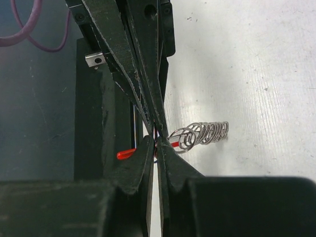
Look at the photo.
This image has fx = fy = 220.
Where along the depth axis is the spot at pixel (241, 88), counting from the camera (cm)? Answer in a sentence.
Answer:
The camera is separated from the spot at pixel (241, 88) by 37.6 cm.
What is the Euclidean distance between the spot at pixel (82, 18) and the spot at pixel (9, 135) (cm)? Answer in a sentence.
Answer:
The spot at pixel (9, 135) lies at a distance from the spot at pixel (82, 18) of about 51.3 cm.
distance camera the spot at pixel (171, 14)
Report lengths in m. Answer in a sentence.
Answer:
The spot at pixel (171, 14) is at a depth of 0.167 m.
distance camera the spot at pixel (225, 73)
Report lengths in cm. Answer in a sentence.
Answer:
The spot at pixel (225, 73) lies at roughly 39.0 cm from the camera.
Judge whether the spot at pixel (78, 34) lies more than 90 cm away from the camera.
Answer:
No
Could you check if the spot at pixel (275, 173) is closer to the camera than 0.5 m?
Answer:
Yes
